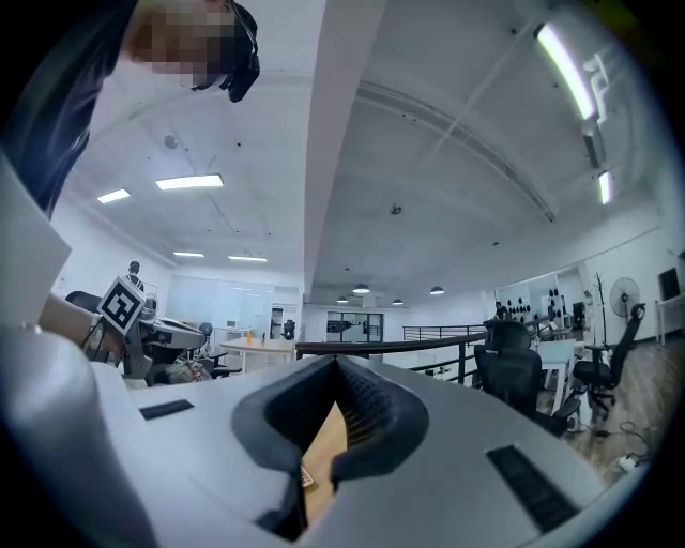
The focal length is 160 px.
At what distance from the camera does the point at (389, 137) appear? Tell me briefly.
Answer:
1.77m from the camera.
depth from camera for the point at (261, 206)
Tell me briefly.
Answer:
The depth is 3.31m.
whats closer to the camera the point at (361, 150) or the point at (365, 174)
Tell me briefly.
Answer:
The point at (361, 150) is nearer.
